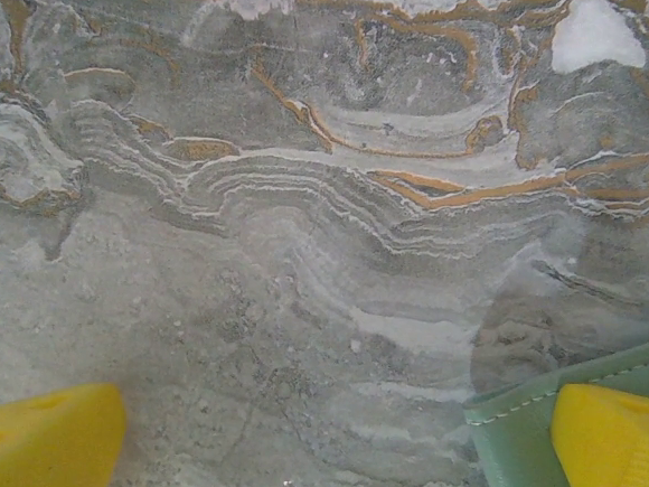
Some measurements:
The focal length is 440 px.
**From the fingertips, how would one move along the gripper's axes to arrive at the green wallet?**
3.7cm to the right; 0.3cm down; 0.1cm forward

